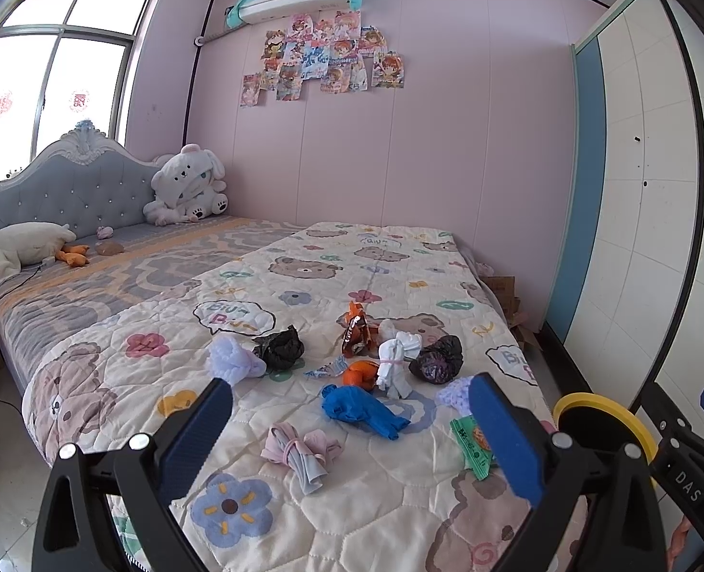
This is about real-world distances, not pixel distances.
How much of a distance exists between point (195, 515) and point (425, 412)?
295 millimetres

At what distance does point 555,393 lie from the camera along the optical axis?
48.25 inches

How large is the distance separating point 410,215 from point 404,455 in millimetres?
1675

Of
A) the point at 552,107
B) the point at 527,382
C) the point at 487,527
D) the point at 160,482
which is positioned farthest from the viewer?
the point at 552,107

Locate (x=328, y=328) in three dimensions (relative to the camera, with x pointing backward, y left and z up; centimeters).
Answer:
(-55.6, 4.4, -8.1)

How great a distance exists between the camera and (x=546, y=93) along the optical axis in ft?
4.149

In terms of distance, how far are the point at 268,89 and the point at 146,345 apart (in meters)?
2.073

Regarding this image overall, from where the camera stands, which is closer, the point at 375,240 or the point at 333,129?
the point at 375,240

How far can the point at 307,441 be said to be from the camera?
0.252 meters

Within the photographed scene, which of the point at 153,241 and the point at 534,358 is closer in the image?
the point at 153,241

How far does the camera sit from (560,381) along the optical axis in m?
1.264

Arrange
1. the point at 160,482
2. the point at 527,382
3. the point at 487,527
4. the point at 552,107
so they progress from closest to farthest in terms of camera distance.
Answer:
the point at 160,482 → the point at 487,527 → the point at 527,382 → the point at 552,107

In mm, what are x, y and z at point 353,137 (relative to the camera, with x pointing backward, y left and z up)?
(-1744, -10, 960)

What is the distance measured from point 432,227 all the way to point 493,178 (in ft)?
1.673

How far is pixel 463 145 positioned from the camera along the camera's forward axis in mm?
1563

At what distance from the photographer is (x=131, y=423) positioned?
0.245 metres

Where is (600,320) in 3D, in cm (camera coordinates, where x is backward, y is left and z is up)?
(-100.7, -115.8, -14.6)

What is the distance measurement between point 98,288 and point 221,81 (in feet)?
6.836

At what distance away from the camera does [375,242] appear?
1461mm

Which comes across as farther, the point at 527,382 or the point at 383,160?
the point at 383,160

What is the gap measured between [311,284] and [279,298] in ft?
0.443

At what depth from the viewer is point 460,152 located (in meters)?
1.585

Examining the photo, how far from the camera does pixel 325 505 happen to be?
205 mm
